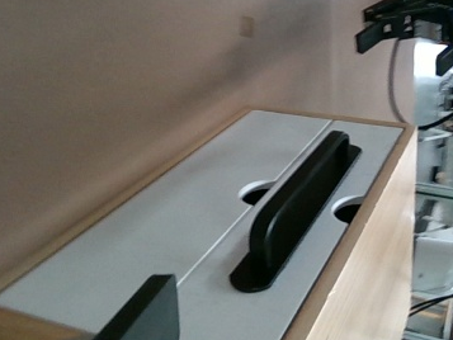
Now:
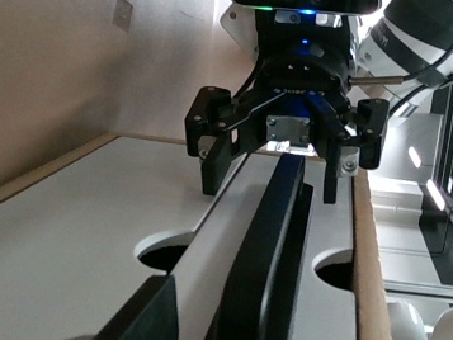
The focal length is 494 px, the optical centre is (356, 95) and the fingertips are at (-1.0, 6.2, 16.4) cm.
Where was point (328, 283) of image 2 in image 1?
[338, 218]
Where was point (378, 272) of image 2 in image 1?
[372, 210]
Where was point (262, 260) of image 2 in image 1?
[276, 207]
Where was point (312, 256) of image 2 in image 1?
[336, 200]
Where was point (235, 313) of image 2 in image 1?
[254, 234]
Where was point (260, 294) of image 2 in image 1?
[267, 225]
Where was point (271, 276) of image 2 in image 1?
[277, 216]
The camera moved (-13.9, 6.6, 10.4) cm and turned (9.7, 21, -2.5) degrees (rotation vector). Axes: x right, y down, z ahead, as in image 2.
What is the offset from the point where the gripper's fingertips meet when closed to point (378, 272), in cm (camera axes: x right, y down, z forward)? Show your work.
Match in image 1: (372, 210)
Lens distortion: small
Corrected for the turn = (372, 210) rotated by (-9.7, -21, 2.5) degrees = (172, 310)
Shift in x = 172 - 378 = -206 px
Pixels from centre = 172 - 356 = -184 px
Depth = (focal length × move right - pixels from centre × move ahead) / shift = (494 × (-13.9) - (-184) × 10.4) / (-206) = (-6866.6 - (-1913.6)) / (-206) = -4953 / (-206) = 24.0 cm
Right of the camera = (x - centre x) × depth / focal length = (378 - 356) × 24.0 / 494 = 1.1 cm
Down from the camera = (y - centre y) × depth / focal length = (272 - 95) × 24.0 / 494 = 8.6 cm
From the fingertips = (right, down, depth) - fingertips = (1.1, 8.6, 24.0) - (-1.0, 6.2, 16.4) = (2.1, 2.4, 7.6) cm
Between the fingers? no
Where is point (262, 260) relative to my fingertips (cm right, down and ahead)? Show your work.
Match in image 1: (276, 207)
Lens distortion: small
Corrected for the turn = (276, 207) rotated by (-9.7, -21, 2.5) degrees = (48, 316)
Shift in x = 48 - 262 = -214 px
Pixels from centre = 48 - 356 = -308 px
Depth = (focal length × move right - pixels from centre × move ahead) / shift = (494 × (-13.9) - (-308) × 10.4) / (-214) = (-6866.6 - (-3203.2)) / (-214) = -3663.4 / (-214) = 17.1 cm
Right of the camera = (x - centre x) × depth / focal length = (262 - 356) × 17.1 / 494 = -3.3 cm
Down from the camera = (y - centre y) × depth / focal length = (260 - 95) × 17.1 / 494 = 5.7 cm
From the fingertips = (right, down, depth) - fingertips = (-3.3, 5.7, 17.1) - (-1.0, 6.2, 16.4) = (-2.3, -0.5, 0.7) cm
Between the fingers? maybe
